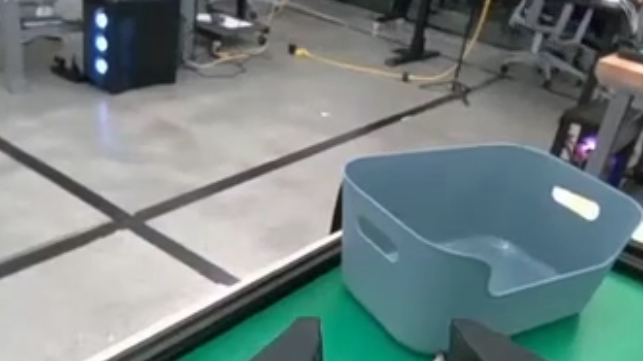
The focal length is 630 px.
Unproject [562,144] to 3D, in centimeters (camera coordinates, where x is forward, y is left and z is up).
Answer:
(263.4, -100.6, 14.7)

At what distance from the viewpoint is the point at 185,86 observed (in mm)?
3553

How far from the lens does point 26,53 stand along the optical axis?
11.907ft

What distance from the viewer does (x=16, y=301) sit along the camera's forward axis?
5.711 ft

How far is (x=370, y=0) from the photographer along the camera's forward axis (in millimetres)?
5572

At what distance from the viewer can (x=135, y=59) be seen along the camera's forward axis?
3306 mm

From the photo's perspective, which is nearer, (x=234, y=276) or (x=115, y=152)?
(x=234, y=276)

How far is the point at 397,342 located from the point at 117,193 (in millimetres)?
2020

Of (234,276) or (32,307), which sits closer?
(32,307)

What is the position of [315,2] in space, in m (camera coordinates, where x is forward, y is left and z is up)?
(5.814, 0.052, 1.584)

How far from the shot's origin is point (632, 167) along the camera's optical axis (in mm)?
2730

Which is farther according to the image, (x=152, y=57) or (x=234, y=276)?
(x=152, y=57)

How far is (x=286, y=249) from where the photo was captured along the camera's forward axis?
7.170 ft

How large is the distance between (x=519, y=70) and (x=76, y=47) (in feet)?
10.248

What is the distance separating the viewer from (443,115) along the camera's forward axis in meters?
3.709

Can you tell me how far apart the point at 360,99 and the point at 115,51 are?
54.39 inches

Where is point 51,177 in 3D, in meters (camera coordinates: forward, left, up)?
(2.416, 1.031, 0.008)

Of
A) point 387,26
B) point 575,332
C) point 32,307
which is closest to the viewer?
point 575,332

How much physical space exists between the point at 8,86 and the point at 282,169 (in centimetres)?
148.5

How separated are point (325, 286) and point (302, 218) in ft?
5.923

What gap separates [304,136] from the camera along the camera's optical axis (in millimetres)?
3146

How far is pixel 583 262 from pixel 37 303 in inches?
61.36

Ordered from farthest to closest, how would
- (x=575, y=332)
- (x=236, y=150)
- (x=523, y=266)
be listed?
(x=236, y=150) > (x=523, y=266) > (x=575, y=332)
